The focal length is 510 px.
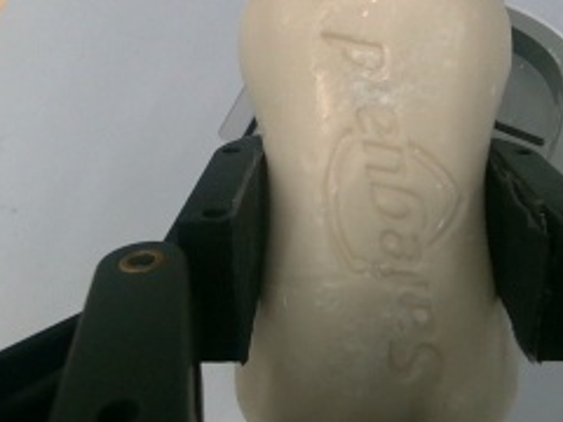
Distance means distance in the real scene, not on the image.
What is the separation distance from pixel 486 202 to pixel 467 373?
3.2cm

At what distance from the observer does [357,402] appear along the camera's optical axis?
0.299 feet

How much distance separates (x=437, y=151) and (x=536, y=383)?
0.126 meters

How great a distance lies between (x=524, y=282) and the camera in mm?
81

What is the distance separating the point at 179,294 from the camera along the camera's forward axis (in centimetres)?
7.1

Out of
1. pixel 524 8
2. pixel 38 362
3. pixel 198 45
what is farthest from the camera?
pixel 198 45

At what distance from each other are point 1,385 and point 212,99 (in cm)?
15.4

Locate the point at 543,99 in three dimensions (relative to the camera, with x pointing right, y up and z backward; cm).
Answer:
(7.5, 3.2, -13.7)

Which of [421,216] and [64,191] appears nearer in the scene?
[421,216]

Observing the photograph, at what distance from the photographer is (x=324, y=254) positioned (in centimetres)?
9.1

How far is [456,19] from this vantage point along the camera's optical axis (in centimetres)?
8.7

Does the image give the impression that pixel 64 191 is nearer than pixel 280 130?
No

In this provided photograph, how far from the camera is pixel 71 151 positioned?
22.2cm

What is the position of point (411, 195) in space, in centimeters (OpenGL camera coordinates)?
(2.3, 0.3, -8.8)

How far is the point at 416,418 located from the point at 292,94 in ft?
0.204

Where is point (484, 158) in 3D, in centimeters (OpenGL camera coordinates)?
(3.9, 1.0, -9.4)

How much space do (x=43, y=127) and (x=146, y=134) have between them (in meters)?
0.046

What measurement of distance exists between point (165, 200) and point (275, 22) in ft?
0.426

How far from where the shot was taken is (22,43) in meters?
0.231

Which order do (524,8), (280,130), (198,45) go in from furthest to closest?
1. (198,45)
2. (524,8)
3. (280,130)

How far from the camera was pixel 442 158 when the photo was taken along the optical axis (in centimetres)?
8.9

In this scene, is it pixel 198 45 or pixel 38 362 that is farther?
pixel 198 45

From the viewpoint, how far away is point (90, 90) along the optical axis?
0.222 metres
